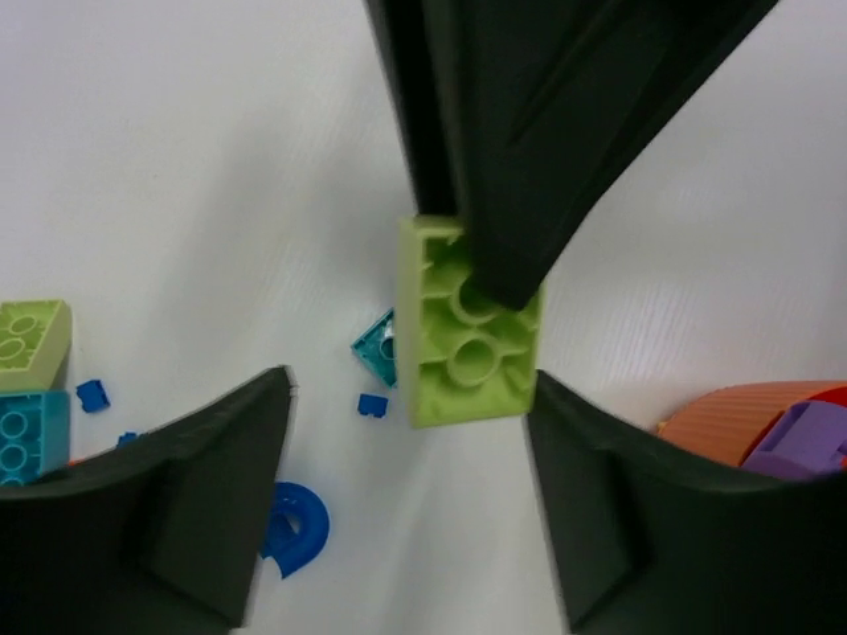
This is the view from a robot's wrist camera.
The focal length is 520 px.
- How far should the hand move laterally to line up with the square teal plastic brick located at (33, 417), in cm? Round it. Number only. Use signs: + is right.
= -19
- How far is the square teal plastic brick located at (33, 417) in front of your fingers, counting only the direction they point, in cm? Round it. Number only.
= 5
- I need to know whether the lime-green lego located at (466, 349) is less than 2 centimeters from the hand's fingertips. Write 1 for yes and 0 for no.
= 0
